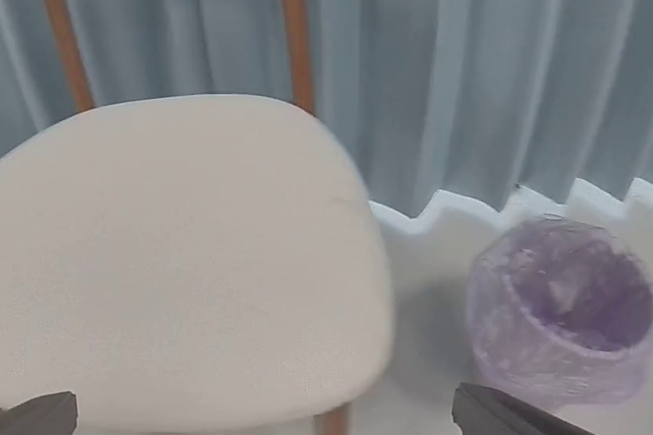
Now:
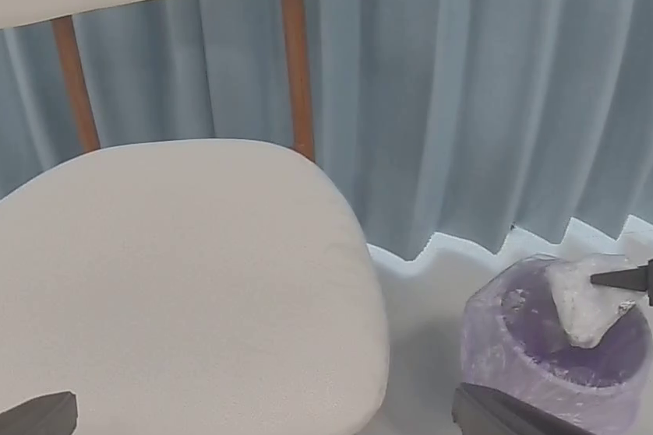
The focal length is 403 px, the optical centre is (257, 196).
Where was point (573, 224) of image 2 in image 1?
[580, 185]
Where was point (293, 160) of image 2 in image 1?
[293, 114]
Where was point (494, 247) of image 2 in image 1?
[499, 206]
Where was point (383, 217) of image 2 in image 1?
[387, 175]
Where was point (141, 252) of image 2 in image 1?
[137, 212]
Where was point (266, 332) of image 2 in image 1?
[268, 291]
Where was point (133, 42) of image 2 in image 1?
[126, 0]
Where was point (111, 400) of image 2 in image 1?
[112, 367]
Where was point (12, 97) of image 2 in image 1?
[5, 63]
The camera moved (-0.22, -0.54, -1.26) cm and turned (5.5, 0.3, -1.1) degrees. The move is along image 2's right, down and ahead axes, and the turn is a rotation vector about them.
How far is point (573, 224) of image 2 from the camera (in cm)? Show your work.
In image 1: (580, 185)
Lens distortion: too large to triangulate
Depth by eye ≈ 88.7 cm
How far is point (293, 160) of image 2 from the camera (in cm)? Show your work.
In image 1: (293, 114)
Lens distortion: small
With the camera's turn undone = (293, 114) rotated by (-5.5, -0.3, 1.1) degrees = (292, 154)
Disparity in y = 154 - 160 = -6 px, too small to triangulate
Depth by eye ≈ 42.3 cm
